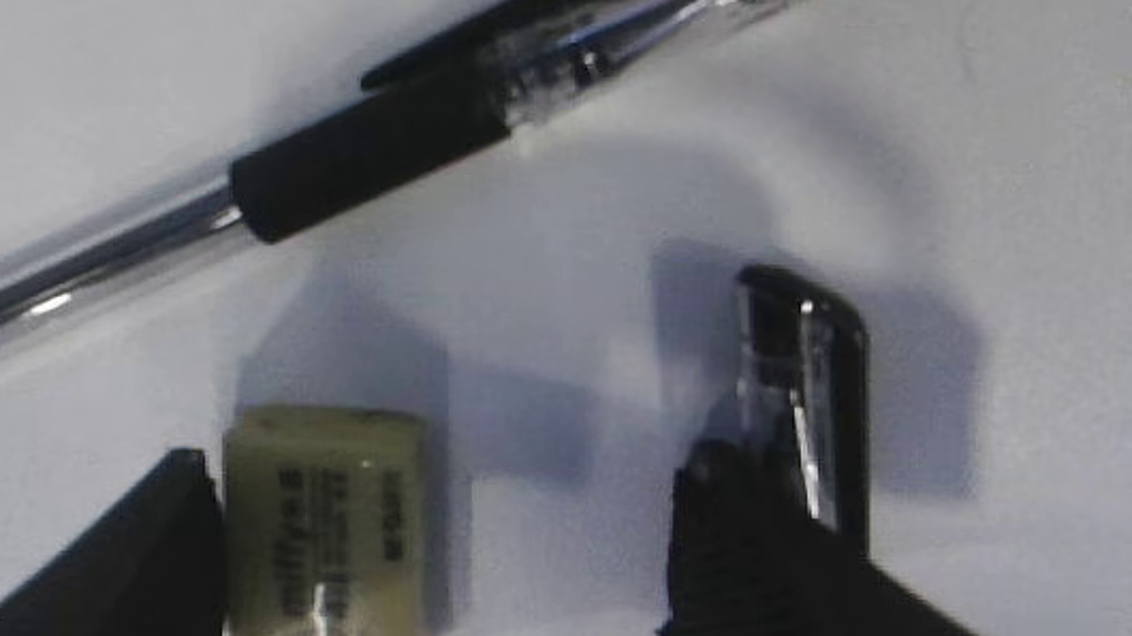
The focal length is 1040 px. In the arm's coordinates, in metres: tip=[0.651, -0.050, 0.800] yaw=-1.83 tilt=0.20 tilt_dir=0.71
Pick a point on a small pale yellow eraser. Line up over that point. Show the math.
Small pale yellow eraser: pixel (332, 560)
Going straight down, the gripper lands at: (442, 475)
Gap right in the picture ≈ -0.012 m
Gap up in the picture ≈ -0.006 m
Picture right, in the arm's axes = (cos(yaw), sin(yaw)) = (cos(-1.83), sin(-1.83)) = (-0.256, -0.967)
Picture up, in the arm's axes = (-sin(yaw), cos(yaw)) = (0.967, -0.256)
Move = gap right × picture right + gap up × picture up = -0.012 × (-0.256, -0.967) + (-0.006) × (0.967, -0.256) = (-0.003, 0.013) m
Goal = tip + move = (0.651, -0.050) + (-0.003, 0.013) = (0.648, -0.037) m
Length of the move = √((-0.003)² + 0.013²) = 0.013 m
Lined up before the move (within 0.02 m)? 0.013 < 0.02, so yes
